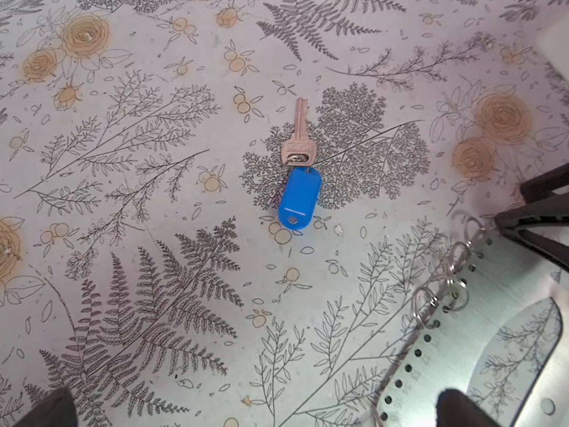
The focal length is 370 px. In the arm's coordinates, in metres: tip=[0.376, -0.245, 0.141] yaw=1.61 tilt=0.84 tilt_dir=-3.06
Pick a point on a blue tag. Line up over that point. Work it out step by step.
Blue tag: at (304, 178)
Where the gripper would land: (265, 378)
Error right in the image ≈ 0.029 m
Error up in the image ≈ 0.115 m
Image right, in the arm's axes = (cos(yaw), sin(yaw)) = (cos(1.61), sin(1.61)) = (-0.039, 0.999)
Image up, in the arm's axes = (-sin(yaw), cos(yaw)) = (-0.999, -0.039)
Move = error right × image right + error up × image up = 0.029 × (-0.039, 0.999) + 0.115 × (-0.999, -0.039) = (-0.116, 0.024) m
Goal = tip + move = (0.376, -0.245) + (-0.116, 0.024) = (0.260, -0.221) m
Length of the move = √((-0.116)² + 0.024²) = 0.118 m
Already lined up (within 0.02 m)? 0.118 ≥ 0.02, so no
